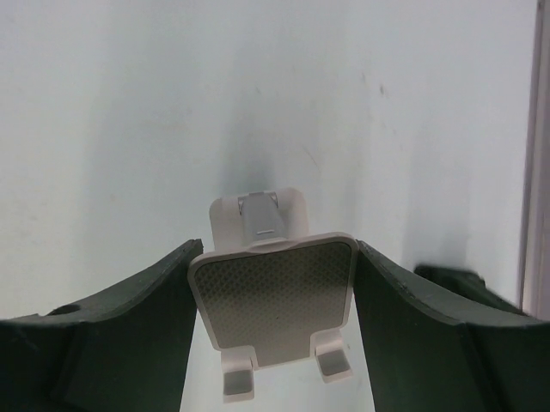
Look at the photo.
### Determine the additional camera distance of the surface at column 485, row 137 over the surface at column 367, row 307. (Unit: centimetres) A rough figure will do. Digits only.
24

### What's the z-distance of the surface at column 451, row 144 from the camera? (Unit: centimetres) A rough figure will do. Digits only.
35

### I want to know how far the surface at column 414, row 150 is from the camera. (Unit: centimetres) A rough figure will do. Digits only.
34

